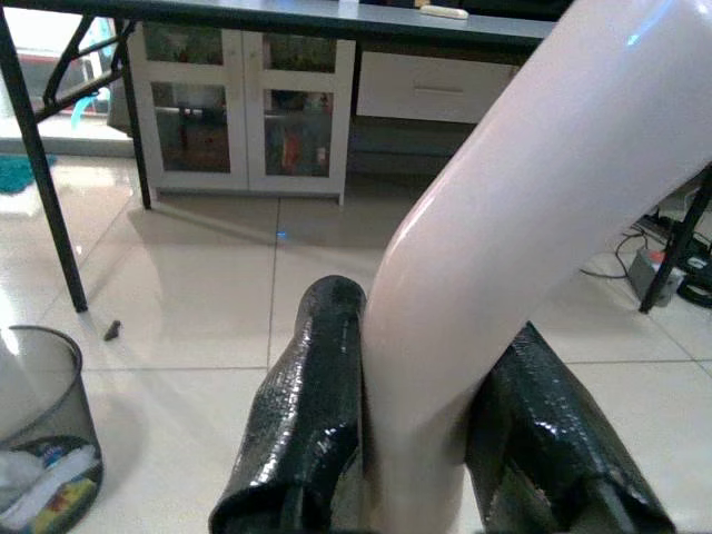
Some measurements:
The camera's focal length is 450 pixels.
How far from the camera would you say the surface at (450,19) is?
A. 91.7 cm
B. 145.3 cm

A

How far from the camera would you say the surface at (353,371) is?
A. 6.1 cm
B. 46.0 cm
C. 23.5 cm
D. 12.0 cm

A

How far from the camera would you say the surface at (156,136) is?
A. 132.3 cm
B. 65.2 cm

A

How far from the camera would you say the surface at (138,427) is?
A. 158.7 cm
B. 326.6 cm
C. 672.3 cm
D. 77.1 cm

D

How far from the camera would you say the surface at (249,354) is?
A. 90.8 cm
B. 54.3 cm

A

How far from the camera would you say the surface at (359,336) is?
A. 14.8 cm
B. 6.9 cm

B

